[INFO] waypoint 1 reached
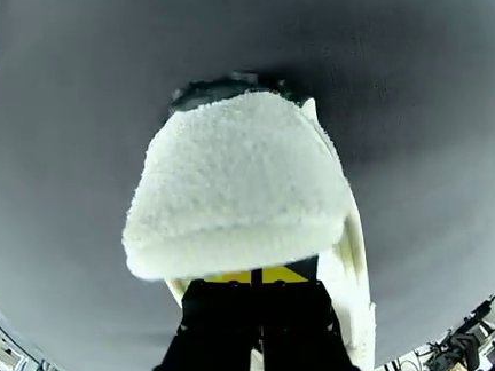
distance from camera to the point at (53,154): 13.9 cm
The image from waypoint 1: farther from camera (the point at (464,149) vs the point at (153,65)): the point at (464,149)
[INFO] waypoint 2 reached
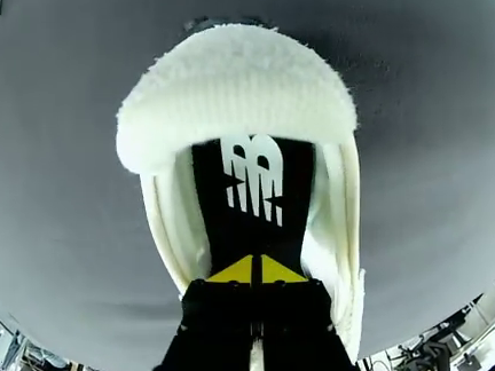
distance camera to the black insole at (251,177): 11.9 cm
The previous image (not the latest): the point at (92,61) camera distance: 11.6 cm
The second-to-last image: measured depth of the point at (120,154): 14.3 cm
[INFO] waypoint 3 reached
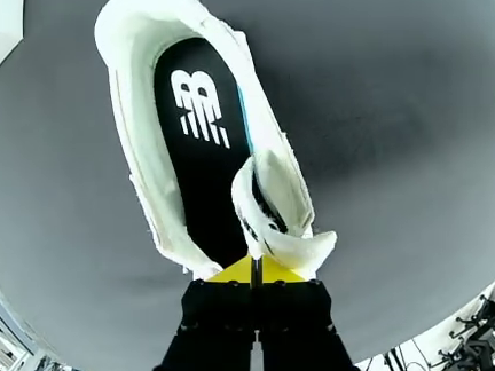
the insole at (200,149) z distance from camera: 16.3 cm
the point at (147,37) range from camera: 10.1 cm
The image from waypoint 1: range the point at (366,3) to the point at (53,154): 24.6 cm
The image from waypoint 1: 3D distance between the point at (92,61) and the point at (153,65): 4.5 cm
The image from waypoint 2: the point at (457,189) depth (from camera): 18.2 cm
